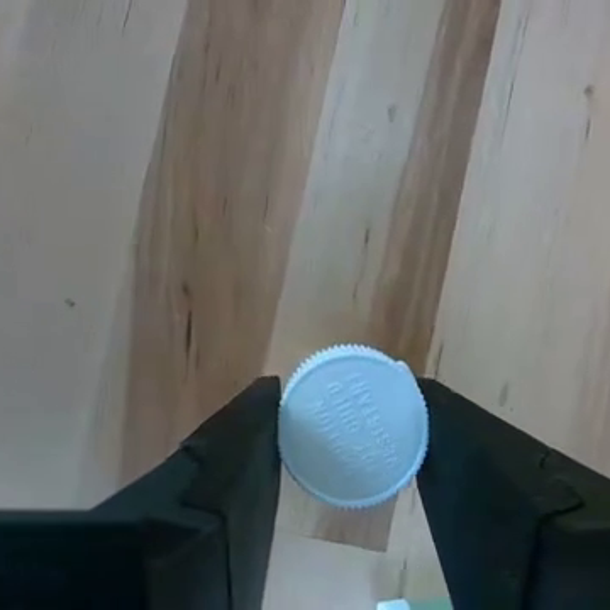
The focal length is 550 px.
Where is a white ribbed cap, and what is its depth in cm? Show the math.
Location: (351, 429)
Edges: (354, 344), (354, 507)
Size in the image = 507 - 344 = 163 px
Actual size ≈ 2.7 cm
Distance = focal length * actual size / size in the image = 550 * 2.7 / 163 = 9.1 cm
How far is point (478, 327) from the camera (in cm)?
15.8
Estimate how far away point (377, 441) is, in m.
0.09
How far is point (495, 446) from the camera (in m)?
0.08
